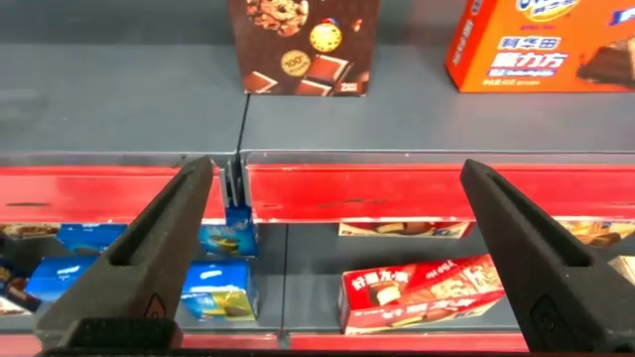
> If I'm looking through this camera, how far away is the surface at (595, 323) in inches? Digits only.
2.5
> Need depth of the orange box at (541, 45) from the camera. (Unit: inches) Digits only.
7.9
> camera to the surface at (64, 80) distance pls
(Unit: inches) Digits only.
9.5
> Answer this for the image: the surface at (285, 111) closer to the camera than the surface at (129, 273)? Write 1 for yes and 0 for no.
0
